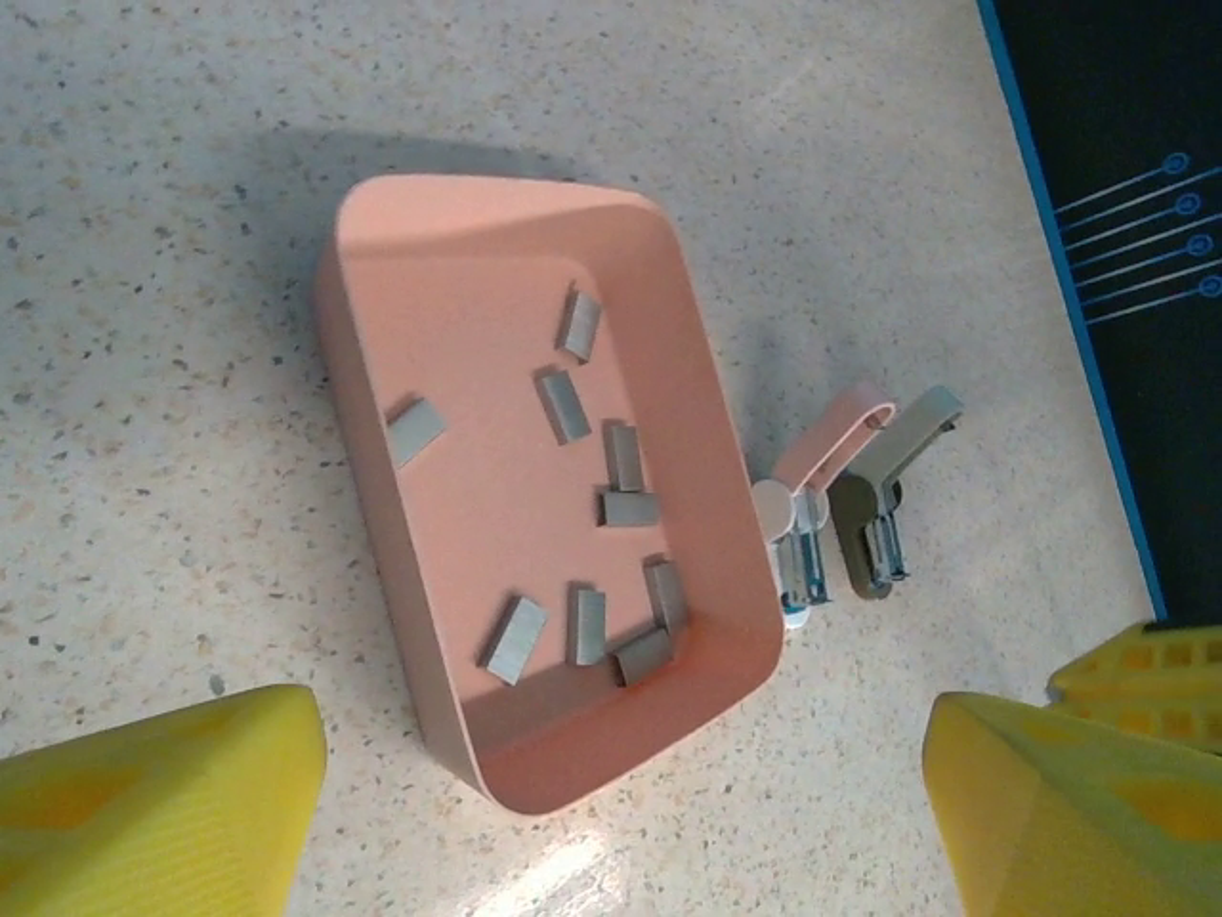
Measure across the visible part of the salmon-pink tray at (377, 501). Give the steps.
Actual span ≈ 18.2 cm
Opposite edges: (473, 178), (626, 772)
Span in pixels = √((626 - 473)² + (772 - 178)²) = 613 px
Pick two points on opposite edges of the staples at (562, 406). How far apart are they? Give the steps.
Actual span ≈ 2.6 cm
Opposite edges: (548, 373), (576, 438)
Span in pixels = √((576 - 548)² + (438 - 373)²) = 71 px
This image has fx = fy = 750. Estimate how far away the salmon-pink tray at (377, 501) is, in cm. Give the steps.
Depth = focal length · actual span / span in pixels = 750 · 18.2 / 613 = 22.3 cm
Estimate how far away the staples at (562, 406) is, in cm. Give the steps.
Depth = focal length · actual span / span in pixels = 750 · 2.6 / 71 = 27.5 cm
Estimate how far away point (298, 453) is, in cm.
21.6
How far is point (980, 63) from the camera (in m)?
0.637
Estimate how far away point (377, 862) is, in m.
0.208
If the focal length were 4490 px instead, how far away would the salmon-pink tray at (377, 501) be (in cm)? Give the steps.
Depth = focal length · actual span / span in pixels = 4490 · 18.2 / 613 = 133.3 cm
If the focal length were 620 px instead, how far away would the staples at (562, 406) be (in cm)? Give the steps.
Depth = focal length · actual span / span in pixels = 620 · 2.6 / 71 = 22.7 cm
